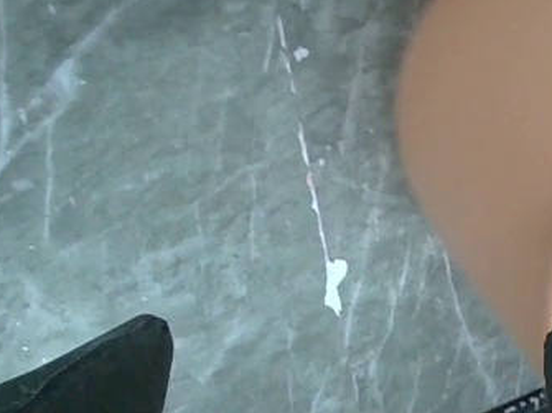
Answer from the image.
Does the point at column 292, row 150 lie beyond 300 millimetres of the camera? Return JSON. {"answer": true}
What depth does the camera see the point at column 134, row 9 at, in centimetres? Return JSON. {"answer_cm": 37.0}
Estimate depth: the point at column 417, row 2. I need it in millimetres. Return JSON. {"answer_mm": 420}
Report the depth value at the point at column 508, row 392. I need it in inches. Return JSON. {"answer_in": 18.6}
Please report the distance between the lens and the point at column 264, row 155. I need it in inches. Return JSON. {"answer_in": 15.7}
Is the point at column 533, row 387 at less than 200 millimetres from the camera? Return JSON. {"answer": false}
